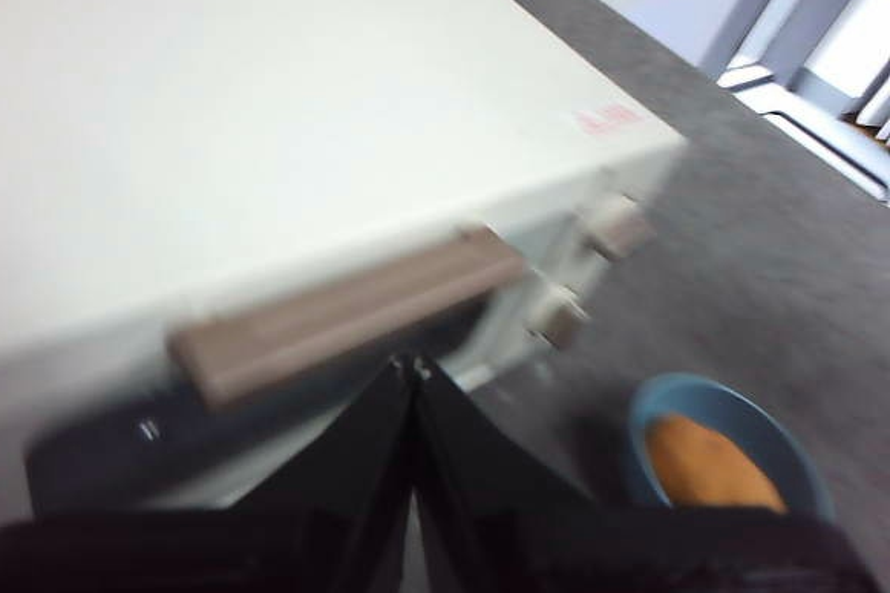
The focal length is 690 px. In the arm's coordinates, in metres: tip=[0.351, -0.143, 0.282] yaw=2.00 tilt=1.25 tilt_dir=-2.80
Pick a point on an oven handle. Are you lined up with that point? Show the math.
Oven handle: pixel (346, 313)
Going straight down, the gripper lands at: (347, 568)
Gap right in the image ~ -0.004 m
Gap up in the image ~ 0.090 m
Image right, in the arm's axes = (cos(yaw), sin(yaw)) = (cos(2.00), sin(2.00)) = (-0.416, 0.909)
Image up, in the arm's axes = (-sin(yaw), cos(yaw)) = (-0.909, -0.416)
Move = gap right * image right + gap up * image up = -0.004 * (-0.416, 0.909) + 0.090 * (-0.909, -0.416) = (-0.080, -0.041) m
Target = tip + move = (0.351, -0.143) + (-0.080, -0.041) = (0.271, -0.184) m
Length of the move = sqrt((-0.080)**2 + (-0.041)**2) = 0.090 m
Lined up (within 0.02 m)? 0.090 >= 0.02, so no
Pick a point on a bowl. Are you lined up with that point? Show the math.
Bowl: pixel (729, 454)
Going straight down, the gripper lands at: (347, 568)
Gap right in the image ~ 0.250 m
Gap up in the image ~ 0.162 m
Image right, in the arm's axes = (cos(yaw), sin(yaw)) = (cos(2.00), sin(2.00)) = (-0.416, 0.909)
Image up, in the arm's axes = (-sin(yaw), cos(yaw)) = (-0.909, -0.416)
Move = gap right * image right + gap up * image up = 0.250 * (-0.416, 0.909) + 0.162 * (-0.909, -0.416) = (-0.251, 0.160) m
Target = tip + move = (0.351, -0.143) + (-0.251, 0.160) = (0.100, 0.017) m
Length of the move = sqrt((-0.251)**2 + 0.160**2) = 0.298 m
Lined up (within 0.02 m)? 0.298 >= 0.02, so no
